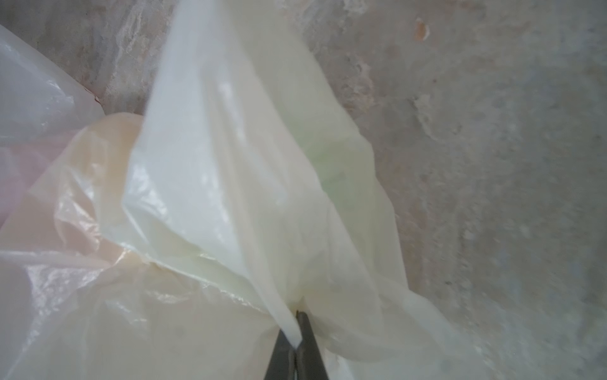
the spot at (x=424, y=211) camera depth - 0.119 meters
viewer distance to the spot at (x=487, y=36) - 0.108 meters
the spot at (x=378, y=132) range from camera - 0.126 meters
